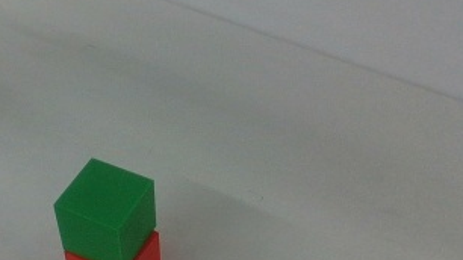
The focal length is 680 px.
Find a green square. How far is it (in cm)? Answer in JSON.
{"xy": [106, 201], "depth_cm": 45.5}
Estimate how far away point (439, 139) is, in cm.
62.4
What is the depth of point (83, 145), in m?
0.63
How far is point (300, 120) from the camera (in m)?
0.65
